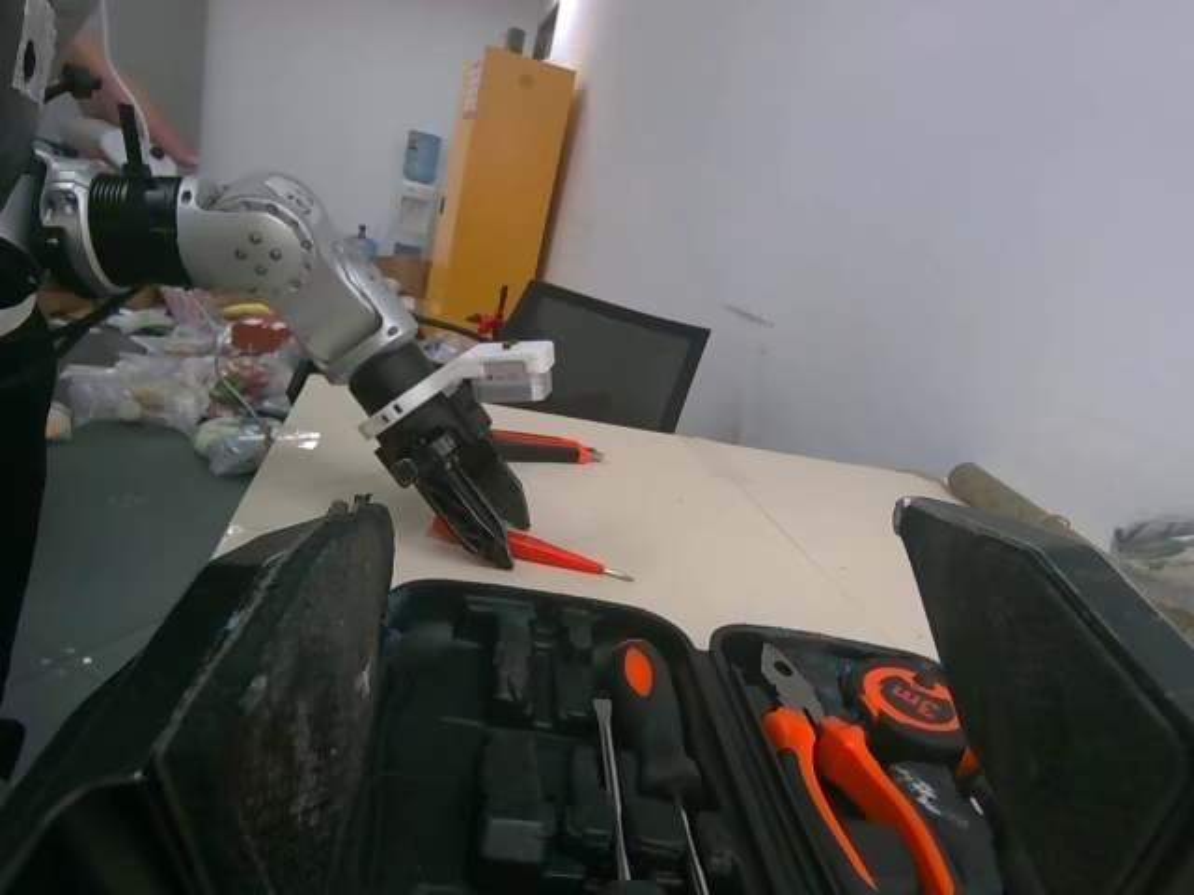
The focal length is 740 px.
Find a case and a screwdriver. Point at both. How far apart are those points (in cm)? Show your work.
Case: pixel (318, 731), depth ≈ 6.9 cm
Screwdriver: pixel (644, 694), depth ≈ 29.9 cm
Gap in the image plane ≈ 8.7 cm
Depth gap = 29.9 - 6.9 = 23.0 cm
Distance = √(gap in the image plane² + depth gap²) = √(8.7² + 23.0²) = 24.6 cm
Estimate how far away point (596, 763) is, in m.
0.264
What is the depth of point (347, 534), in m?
0.083
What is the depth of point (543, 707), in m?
0.292
